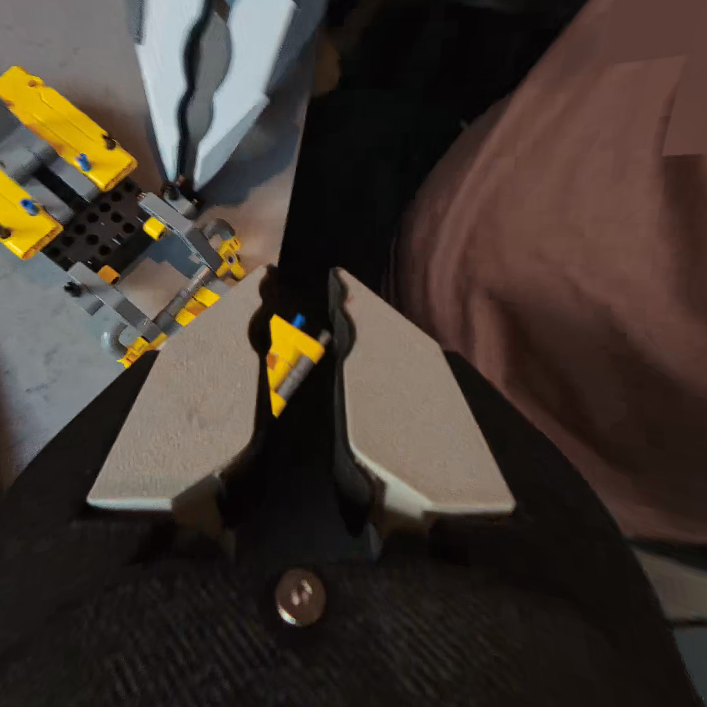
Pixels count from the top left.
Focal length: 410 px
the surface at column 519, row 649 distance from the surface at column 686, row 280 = 0.22 m
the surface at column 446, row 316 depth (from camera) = 0.29 m
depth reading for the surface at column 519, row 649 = 0.05 m
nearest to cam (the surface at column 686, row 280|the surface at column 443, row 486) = The surface at column 443, row 486
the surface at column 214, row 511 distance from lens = 0.07 m
